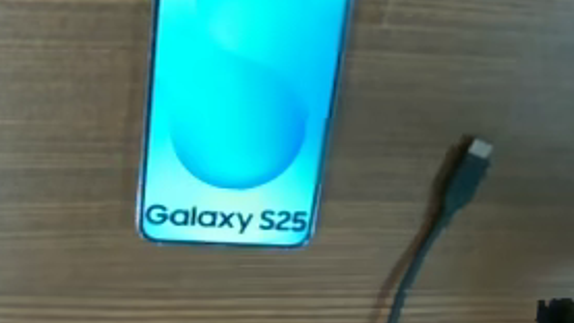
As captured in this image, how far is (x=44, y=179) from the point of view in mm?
253

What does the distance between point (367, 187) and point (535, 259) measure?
0.091m

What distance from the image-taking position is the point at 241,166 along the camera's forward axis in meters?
0.257

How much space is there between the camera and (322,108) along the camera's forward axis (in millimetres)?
254

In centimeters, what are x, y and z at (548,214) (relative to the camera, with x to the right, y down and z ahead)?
(11.4, 2.3, 30.6)

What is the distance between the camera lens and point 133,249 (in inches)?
10.76

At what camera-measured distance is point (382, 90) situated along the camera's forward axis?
0.871 ft

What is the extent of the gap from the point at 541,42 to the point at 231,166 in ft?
0.436

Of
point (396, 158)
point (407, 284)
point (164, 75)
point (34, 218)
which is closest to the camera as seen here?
point (164, 75)

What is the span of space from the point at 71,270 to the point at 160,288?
1.47 inches

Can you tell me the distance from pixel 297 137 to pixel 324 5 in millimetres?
51

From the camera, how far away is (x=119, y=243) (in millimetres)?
271

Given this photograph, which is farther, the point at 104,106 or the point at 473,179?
the point at 473,179

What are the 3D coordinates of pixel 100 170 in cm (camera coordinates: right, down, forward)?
(-7.2, 0.4, 25.6)

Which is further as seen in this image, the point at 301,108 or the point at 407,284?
the point at 407,284

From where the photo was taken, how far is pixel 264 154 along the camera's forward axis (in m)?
0.257

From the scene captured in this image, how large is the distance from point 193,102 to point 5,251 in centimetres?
9.8

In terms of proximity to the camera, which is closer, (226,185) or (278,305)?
(226,185)

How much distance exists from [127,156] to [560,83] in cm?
17.7

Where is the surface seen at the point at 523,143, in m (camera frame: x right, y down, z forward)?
(0.098, -0.008, 0.289)

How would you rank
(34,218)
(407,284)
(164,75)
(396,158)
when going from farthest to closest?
1. (407,284)
2. (396,158)
3. (34,218)
4. (164,75)

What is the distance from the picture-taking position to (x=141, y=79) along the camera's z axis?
0.245 meters

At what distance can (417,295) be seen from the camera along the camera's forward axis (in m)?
0.311
